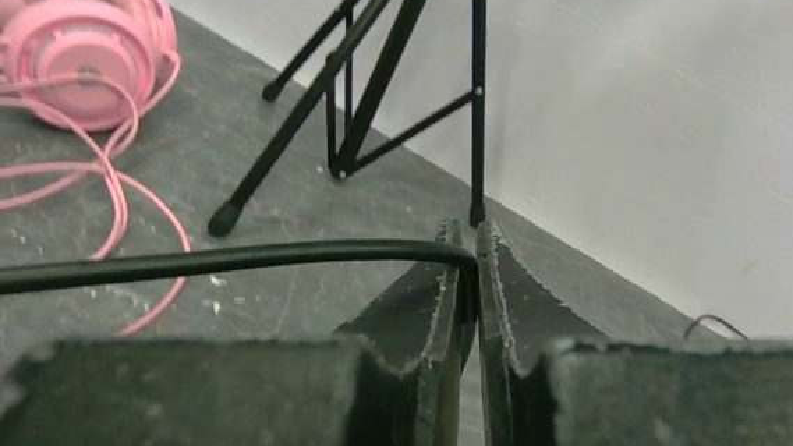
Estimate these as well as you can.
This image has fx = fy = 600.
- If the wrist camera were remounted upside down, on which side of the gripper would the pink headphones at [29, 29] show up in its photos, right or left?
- Right
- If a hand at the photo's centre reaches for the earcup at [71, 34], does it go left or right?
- Left
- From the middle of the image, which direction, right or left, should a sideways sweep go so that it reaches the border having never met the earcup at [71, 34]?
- Right
